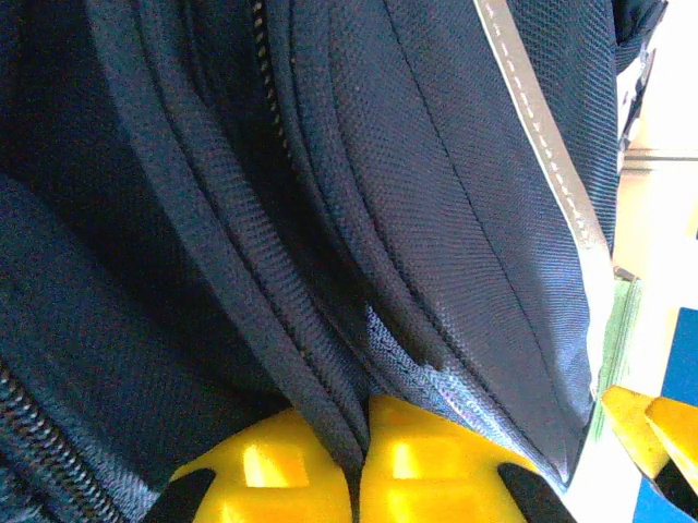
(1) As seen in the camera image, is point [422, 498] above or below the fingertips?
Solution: Below
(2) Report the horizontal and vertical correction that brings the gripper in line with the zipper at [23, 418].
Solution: Left: 5.1 cm; up: 2.2 cm
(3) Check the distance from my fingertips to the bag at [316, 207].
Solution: About 4.8 cm
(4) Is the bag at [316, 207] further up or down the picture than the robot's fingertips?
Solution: Up
